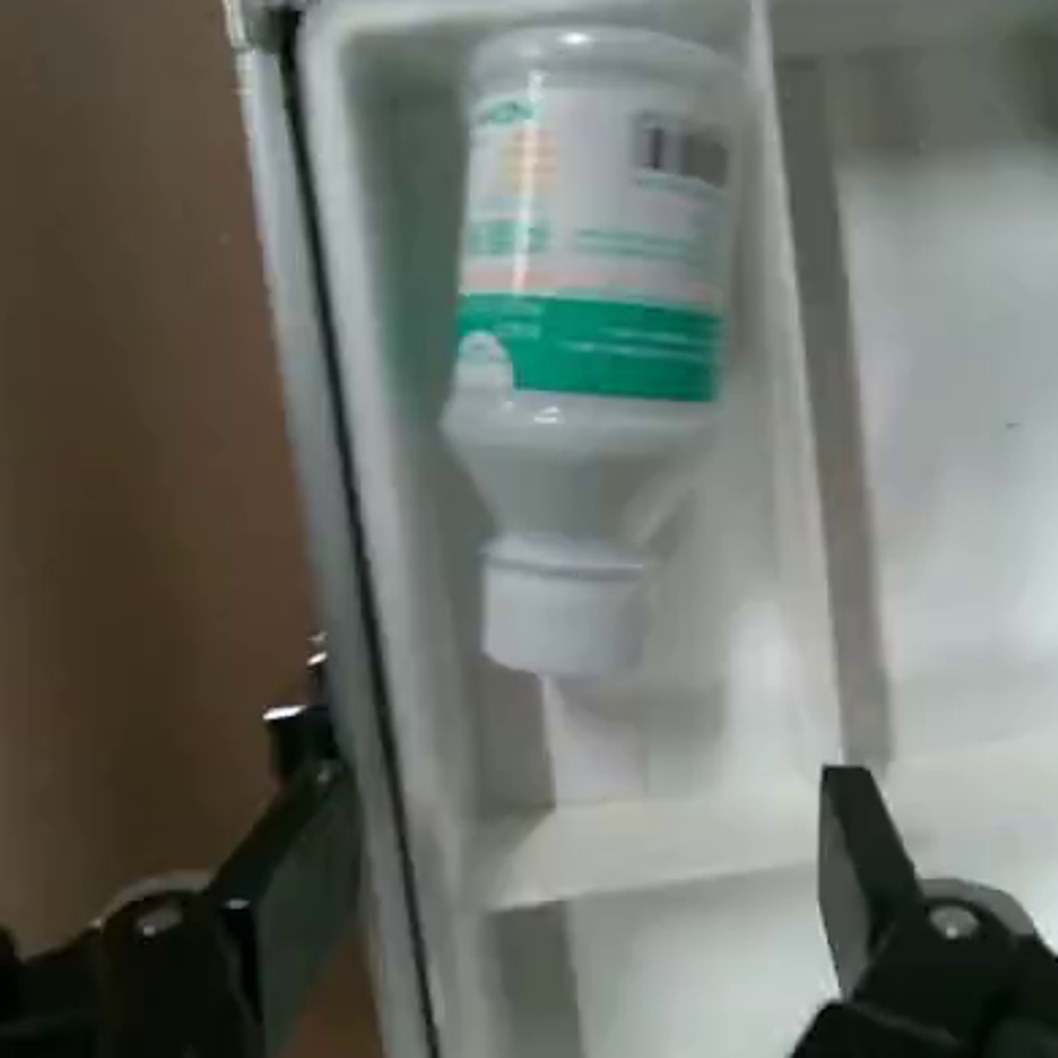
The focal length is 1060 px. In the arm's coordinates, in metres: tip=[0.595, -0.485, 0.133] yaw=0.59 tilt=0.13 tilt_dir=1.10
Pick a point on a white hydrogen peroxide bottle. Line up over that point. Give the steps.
White hydrogen peroxide bottle: pixel (603, 131)
Going straight down, the gripper lands at: (581, 712)
Offset right in the image ~ 0.002 m
Offset up in the image ~ 0.100 m
Image right, in the arm's axes = (cos(yaw), sin(yaw)) = (cos(0.59), sin(0.59)) = (0.831, 0.556)
Image up, in the arm's axes = (-sin(yaw), cos(yaw)) = (-0.556, 0.831)
Move = offset right * image right + offset up * image up = 0.002 * (0.831, 0.556) + 0.100 * (-0.556, 0.831) = (-0.054, 0.084) m
Target = tip + move = (0.595, -0.485) + (-0.054, 0.084) = (0.541, -0.401) m
Length of the move = sqrt((-0.054)**2 + 0.084**2) = 0.100 m
Lined up to begin with (within 0.02 m)? 0.100 >= 0.02, so no
